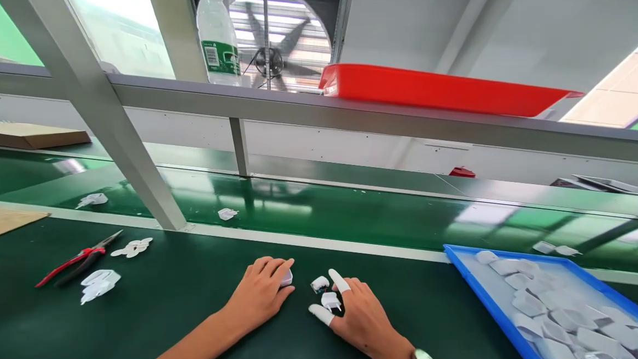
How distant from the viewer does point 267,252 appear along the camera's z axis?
1.378ft

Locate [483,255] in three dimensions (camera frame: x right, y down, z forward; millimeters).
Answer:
(455, 278, 468)

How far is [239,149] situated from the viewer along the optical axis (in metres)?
0.77

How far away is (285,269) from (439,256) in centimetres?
43.1

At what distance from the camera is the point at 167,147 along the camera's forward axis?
1.29 meters

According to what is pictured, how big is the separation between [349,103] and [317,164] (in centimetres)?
169.3

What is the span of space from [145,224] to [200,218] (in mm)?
137

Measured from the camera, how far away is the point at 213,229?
0.49 m

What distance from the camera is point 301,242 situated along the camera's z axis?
459 millimetres

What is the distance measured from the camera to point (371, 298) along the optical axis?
30.0 cm

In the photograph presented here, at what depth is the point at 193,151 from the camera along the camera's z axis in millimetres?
1439

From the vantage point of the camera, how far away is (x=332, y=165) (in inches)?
79.40

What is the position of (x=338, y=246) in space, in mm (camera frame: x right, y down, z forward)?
(50, 228, 433)

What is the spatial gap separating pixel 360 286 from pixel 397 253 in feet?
0.57

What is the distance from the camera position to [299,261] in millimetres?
400

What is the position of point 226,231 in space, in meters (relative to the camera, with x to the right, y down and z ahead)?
(-0.269, 0.197, 0.485)
